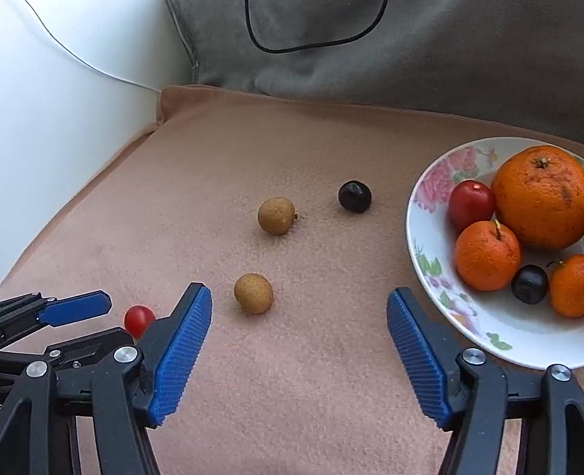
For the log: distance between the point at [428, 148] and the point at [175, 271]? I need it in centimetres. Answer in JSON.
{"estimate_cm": 24.0}

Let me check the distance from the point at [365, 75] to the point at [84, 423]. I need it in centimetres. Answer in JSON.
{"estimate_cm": 37.6}

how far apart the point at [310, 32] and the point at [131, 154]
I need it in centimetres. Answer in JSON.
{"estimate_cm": 30.2}

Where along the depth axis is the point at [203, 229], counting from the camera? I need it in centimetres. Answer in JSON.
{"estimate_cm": 27.8}

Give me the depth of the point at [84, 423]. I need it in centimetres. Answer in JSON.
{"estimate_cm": 17.3}

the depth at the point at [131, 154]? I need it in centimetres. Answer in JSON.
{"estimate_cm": 41.9}

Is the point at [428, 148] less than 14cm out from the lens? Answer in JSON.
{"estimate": false}

